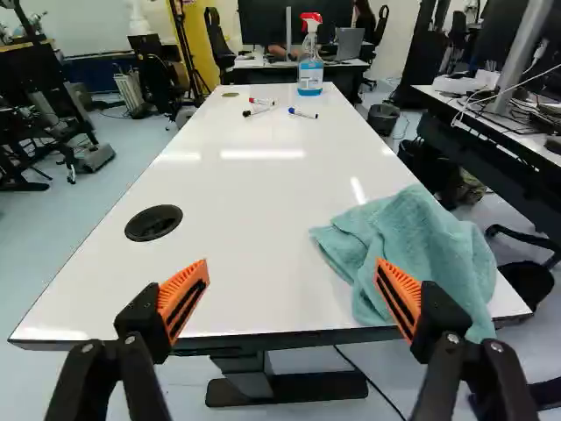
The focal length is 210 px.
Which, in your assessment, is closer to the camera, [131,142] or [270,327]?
[270,327]

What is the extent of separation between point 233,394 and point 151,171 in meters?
0.802

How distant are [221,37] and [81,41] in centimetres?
297.4

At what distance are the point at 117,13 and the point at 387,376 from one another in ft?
18.212

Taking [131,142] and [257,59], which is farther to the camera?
[131,142]

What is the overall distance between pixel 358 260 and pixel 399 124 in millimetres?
3090

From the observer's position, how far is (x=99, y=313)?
0.208 m

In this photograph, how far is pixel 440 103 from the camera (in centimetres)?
84.0

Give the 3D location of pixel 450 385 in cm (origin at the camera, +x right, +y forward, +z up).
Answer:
(6.7, 8.4, -6.9)

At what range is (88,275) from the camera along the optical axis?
24.2 cm

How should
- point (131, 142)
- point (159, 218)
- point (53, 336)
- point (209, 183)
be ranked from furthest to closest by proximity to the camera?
point (131, 142), point (209, 183), point (159, 218), point (53, 336)

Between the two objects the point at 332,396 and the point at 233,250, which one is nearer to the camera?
the point at 233,250

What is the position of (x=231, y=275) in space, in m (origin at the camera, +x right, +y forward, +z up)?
(-0.067, 0.247, -0.067)

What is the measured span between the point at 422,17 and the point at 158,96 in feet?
13.191

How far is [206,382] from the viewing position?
2.635 feet

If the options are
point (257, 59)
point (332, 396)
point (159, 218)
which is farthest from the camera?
point (257, 59)

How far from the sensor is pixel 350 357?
0.854 m

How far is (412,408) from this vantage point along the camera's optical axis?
0.729 meters

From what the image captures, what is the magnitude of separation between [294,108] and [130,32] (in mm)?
2957

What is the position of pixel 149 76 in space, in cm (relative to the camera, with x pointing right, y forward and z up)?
(-194.4, 286.7, 198.5)

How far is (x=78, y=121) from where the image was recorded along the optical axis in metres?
1.815

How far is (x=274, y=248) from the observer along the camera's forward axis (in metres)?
0.279

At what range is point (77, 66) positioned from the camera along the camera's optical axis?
3576mm
